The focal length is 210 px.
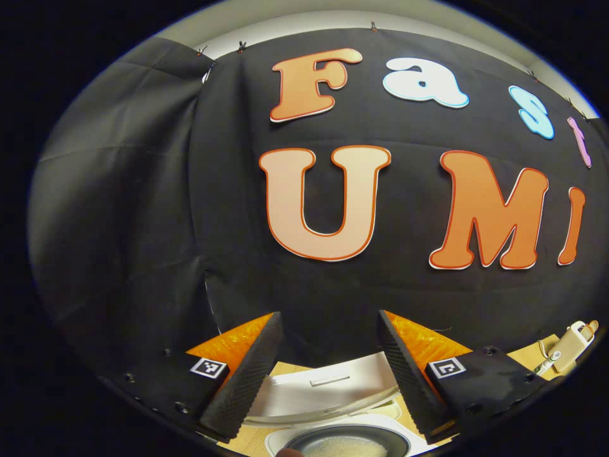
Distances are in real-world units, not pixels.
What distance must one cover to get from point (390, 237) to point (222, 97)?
0.786 meters

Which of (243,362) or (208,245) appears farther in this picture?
(208,245)

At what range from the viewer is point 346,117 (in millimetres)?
431

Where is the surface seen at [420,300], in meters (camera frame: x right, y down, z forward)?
(0.291, 0.210, 0.424)

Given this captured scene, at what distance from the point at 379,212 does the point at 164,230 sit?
2.030 feet

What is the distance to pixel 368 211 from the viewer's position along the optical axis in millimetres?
442

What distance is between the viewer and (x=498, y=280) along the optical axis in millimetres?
332

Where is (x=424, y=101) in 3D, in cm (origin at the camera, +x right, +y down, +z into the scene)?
(29.0, -37.3, 34.9)

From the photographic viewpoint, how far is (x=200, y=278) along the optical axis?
0.633 metres

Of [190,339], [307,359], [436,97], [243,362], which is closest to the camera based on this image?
[243,362]

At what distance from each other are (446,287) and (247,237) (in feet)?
1.933

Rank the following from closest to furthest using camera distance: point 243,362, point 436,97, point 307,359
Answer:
point 243,362
point 436,97
point 307,359

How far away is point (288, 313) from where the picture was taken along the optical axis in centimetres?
59.3

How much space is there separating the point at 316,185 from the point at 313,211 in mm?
73

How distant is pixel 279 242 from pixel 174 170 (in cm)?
45.3

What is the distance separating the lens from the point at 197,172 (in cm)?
60.1

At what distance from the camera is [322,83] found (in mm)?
440

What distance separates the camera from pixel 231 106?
0.565 meters

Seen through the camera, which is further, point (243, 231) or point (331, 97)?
point (243, 231)

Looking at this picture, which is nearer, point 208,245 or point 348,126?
point 348,126

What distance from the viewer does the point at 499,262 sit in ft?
1.077

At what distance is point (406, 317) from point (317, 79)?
80.4 cm

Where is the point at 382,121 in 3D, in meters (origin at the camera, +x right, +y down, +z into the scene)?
(0.178, -0.296, 0.401)
